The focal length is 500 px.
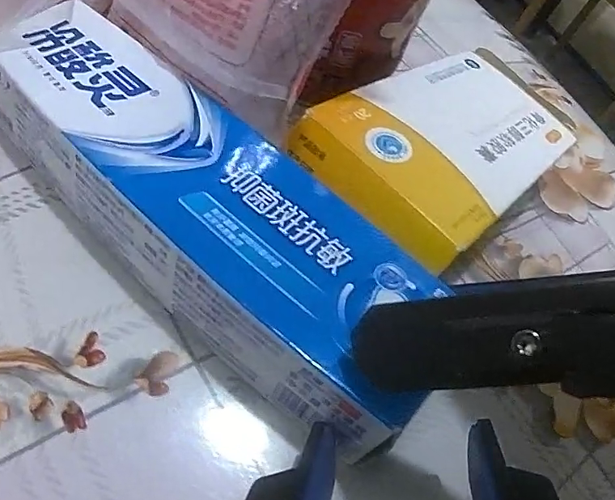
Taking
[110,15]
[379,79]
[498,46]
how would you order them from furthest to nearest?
[498,46] > [379,79] > [110,15]

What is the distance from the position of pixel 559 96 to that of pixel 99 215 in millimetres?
280

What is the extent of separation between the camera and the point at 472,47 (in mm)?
287

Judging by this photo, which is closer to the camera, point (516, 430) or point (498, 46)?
point (516, 430)

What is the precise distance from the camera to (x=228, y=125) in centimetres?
14.8

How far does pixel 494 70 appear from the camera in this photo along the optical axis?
8.56 inches

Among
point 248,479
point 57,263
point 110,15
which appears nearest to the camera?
point 248,479

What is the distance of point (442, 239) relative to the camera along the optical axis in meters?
0.148

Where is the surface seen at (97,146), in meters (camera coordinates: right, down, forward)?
(-0.061, -0.031, 0.133)

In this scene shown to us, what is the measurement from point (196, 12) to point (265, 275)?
0.288 ft

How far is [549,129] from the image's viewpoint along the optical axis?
20.2cm

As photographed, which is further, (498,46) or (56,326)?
(498,46)

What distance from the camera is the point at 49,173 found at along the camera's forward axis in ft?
0.505

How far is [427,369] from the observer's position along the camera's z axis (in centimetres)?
9.0

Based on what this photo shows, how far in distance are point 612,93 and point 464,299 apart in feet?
5.596

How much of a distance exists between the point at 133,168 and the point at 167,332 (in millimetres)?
49

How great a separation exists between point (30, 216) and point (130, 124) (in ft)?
0.170

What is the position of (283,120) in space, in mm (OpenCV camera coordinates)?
(-8, -40, 151)

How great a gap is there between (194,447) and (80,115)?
4.05 inches

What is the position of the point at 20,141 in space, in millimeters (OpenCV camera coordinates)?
(-108, -43, 160)

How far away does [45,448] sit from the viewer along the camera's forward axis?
0.116 metres

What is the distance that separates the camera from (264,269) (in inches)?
4.81

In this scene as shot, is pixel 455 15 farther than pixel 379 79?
Yes
